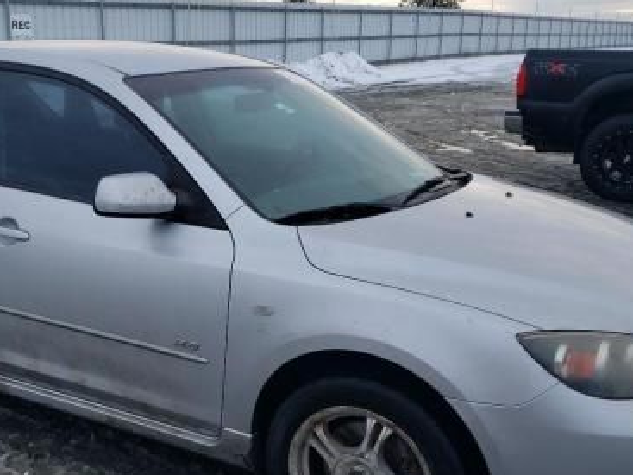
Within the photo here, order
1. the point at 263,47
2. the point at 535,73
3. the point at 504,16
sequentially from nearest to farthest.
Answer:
the point at 535,73
the point at 263,47
the point at 504,16

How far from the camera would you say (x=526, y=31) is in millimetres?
57041

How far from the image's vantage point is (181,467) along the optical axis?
11.8 ft

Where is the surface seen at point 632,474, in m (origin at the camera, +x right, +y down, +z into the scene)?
(0.90, 0.68, 2.55)

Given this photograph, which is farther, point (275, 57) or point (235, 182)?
point (275, 57)

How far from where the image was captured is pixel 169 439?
3.21 metres

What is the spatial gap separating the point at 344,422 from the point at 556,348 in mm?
733

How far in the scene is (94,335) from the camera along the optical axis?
10.6 ft

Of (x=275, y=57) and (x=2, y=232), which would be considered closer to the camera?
(x=2, y=232)

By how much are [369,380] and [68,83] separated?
1750mm

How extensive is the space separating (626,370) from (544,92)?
709 centimetres

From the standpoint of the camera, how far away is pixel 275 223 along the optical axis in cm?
301

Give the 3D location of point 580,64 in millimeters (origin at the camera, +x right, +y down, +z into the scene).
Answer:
(2604, -1699, 9112)

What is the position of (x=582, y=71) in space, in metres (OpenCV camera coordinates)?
(2.62, -1.63, 9.11)

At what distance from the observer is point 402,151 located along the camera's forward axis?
13.3ft

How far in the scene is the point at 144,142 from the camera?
326 centimetres

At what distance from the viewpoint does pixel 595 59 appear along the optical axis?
9.05m

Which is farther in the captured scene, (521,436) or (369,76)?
(369,76)

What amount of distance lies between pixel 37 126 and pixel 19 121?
11 cm

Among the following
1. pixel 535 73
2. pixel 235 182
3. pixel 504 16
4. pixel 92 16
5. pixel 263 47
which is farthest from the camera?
pixel 504 16

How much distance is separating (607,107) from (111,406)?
7.16 metres

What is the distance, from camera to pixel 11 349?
3526mm

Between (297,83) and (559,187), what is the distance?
6.40 metres
